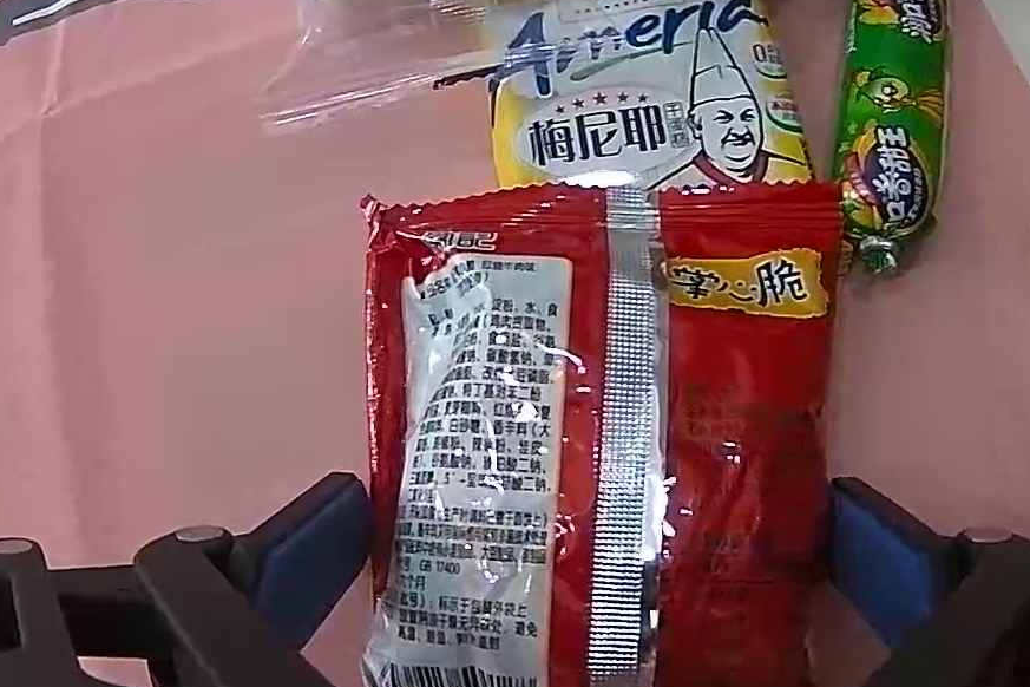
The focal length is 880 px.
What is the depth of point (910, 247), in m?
0.175
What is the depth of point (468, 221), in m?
0.145
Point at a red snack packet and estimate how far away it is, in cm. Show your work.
Position in the image: (595, 372)
Edges: (371, 459), (824, 462)
Span in the image = √((824 - 371)² + (462 - 459)²) = 453 px
Physical span ≈ 7.3 cm
Depth = focal length × physical span / span in the image = 880 × 7.3 / 453 = 14.2 cm
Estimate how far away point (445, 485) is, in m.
0.132
